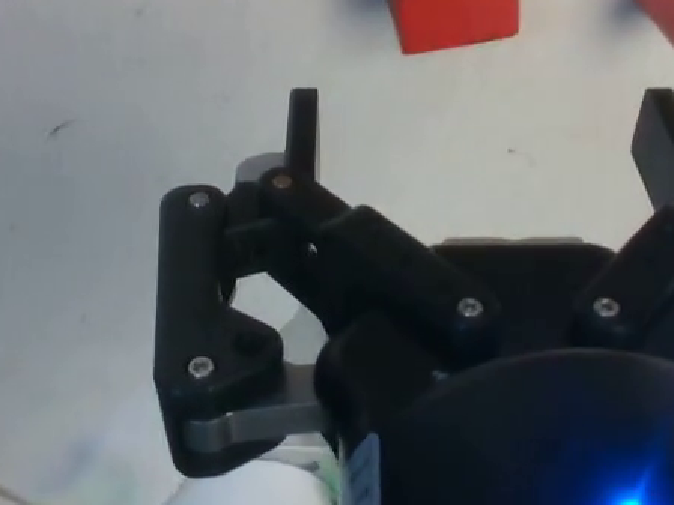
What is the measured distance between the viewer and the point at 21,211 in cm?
47.4

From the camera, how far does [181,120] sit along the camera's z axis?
1.467 feet

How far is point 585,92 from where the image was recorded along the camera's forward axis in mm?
454

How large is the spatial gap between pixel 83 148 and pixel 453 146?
18.5 cm

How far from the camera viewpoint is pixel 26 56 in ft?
1.376

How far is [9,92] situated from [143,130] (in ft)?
0.202

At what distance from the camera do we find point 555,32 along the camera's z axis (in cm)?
43.1

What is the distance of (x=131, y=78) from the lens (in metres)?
0.430

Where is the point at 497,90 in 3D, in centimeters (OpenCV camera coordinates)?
(7.9, -8.0, 44.9)

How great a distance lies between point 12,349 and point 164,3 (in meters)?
0.238

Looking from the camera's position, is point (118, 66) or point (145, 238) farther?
point (145, 238)

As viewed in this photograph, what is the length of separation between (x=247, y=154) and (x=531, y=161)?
0.488 feet

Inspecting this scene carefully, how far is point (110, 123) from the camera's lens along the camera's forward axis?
0.445m

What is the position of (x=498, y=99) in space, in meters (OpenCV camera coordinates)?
(0.081, -0.076, 0.453)

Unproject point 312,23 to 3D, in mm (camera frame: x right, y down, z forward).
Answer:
(-11, -105, 419)

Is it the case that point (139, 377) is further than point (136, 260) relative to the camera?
Yes

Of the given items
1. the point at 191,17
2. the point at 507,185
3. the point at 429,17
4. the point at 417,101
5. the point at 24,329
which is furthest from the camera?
the point at 24,329

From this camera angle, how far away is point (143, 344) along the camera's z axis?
21.41 inches

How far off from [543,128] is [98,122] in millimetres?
222

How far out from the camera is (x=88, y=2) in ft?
1.328

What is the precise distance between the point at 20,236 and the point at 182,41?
144 mm

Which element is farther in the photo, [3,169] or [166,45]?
[3,169]

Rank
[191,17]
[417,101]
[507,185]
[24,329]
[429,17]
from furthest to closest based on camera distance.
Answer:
[24,329] > [507,185] > [417,101] > [191,17] > [429,17]
